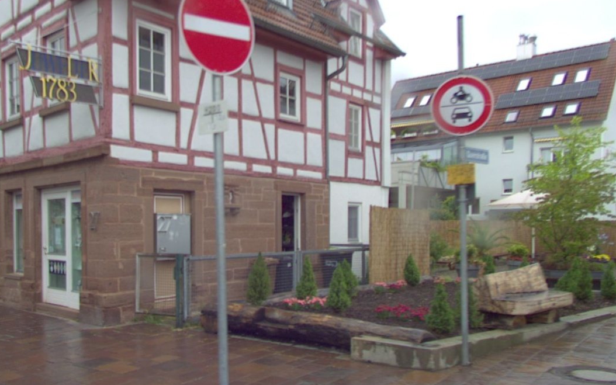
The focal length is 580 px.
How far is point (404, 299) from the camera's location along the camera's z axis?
9707 millimetres

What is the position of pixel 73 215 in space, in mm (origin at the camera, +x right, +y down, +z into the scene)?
(-4191, 370, 9942)

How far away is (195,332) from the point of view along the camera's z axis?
8386 mm

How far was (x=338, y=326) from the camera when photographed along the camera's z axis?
7.04 meters

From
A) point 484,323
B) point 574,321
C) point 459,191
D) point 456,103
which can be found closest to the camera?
point 456,103

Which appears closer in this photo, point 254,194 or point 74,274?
point 74,274

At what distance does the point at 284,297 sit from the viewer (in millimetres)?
9568

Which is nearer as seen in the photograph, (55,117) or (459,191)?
(55,117)

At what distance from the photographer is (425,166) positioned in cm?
3911

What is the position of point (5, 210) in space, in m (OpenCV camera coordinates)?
(-6.38, 0.32, 11.51)

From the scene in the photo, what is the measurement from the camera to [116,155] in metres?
9.16

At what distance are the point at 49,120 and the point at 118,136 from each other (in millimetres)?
1872

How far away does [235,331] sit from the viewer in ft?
27.6

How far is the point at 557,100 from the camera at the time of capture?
6116 mm

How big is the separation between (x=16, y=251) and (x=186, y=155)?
4.55m

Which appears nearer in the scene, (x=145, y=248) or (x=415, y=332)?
(x=415, y=332)

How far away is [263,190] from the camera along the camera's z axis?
12178 mm

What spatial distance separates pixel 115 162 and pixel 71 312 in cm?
269

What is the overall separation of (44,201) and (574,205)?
1260cm

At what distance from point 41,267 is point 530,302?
327 inches

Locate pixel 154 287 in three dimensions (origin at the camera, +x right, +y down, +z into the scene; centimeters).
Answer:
(-266, 160, 982)

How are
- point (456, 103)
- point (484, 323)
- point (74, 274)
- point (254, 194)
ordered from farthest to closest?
point (254, 194) → point (74, 274) → point (484, 323) → point (456, 103)

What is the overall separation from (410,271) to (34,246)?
296 inches
